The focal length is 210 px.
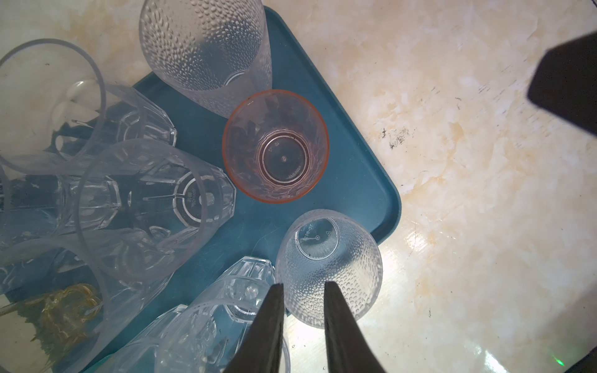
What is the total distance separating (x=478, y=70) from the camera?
0.23 meters

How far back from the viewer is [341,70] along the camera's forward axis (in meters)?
0.23

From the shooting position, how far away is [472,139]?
22.8 centimetres

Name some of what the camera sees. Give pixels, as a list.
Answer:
- clear dimpled glass [327,268]
- pink glass [276,151]

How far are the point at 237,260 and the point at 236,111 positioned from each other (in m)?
0.15

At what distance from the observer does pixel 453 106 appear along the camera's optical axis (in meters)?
0.23

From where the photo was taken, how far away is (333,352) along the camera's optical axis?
0.231 feet

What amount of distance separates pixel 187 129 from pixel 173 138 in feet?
0.05

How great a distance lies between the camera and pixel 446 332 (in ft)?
0.74

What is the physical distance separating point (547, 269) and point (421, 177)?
0.17 m

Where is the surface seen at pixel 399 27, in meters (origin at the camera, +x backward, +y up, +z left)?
(-0.229, 0.155, -0.107)

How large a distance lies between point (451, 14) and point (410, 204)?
0.660 feet

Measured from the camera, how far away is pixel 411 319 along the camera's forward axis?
22.5 centimetres

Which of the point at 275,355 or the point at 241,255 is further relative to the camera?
the point at 241,255

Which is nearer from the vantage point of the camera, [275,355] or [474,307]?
[275,355]

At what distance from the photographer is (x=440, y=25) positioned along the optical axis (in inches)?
9.04

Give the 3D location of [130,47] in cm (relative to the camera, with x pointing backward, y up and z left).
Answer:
(-22.5, 13.2, 18.4)
